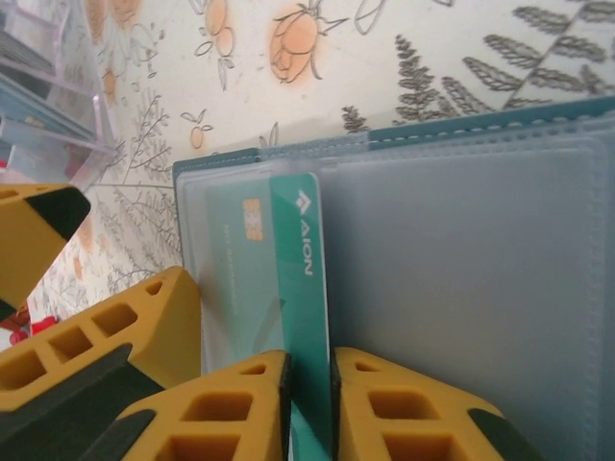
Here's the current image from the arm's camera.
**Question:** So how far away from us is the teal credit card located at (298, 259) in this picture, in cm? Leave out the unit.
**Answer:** 8.5

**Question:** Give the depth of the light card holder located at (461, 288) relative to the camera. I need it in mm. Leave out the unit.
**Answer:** 74

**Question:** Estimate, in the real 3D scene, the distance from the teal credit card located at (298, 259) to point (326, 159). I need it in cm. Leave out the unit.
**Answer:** 2.8

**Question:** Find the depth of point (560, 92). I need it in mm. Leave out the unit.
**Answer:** 61

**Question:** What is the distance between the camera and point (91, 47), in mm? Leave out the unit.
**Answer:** 201

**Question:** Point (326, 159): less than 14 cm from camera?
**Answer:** yes

